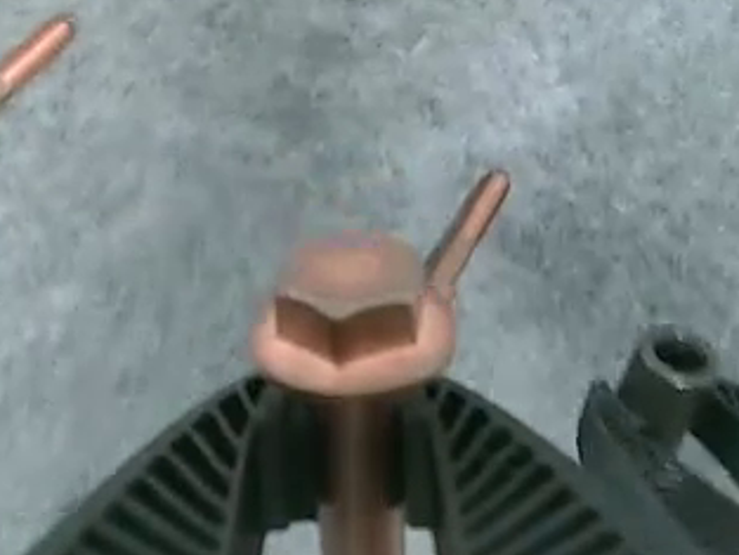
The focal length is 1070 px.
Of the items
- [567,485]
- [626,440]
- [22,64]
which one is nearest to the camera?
[567,485]

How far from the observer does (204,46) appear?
0.30 m

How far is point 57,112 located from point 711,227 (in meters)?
0.21

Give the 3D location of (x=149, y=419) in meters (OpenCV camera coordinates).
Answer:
(-0.060, 0.039, 0.300)

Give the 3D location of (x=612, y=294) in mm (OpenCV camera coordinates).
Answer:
(77, 5, 339)

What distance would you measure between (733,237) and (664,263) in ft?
0.09

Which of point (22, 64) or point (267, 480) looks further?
point (22, 64)

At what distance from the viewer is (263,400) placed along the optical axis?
12.2 cm

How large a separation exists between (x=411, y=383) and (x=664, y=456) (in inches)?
3.85

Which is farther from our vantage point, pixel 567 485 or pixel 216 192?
pixel 216 192

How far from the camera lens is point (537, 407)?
0.33 meters

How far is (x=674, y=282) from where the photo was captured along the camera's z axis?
34.5 centimetres

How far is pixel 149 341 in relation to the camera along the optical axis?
0.985 feet

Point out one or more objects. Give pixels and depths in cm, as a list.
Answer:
- copper hex-head bolt (350,317): 11.5 cm

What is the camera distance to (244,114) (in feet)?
1.01

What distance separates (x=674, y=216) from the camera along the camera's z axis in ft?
1.13

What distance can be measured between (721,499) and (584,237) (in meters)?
0.15

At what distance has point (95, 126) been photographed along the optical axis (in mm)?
295
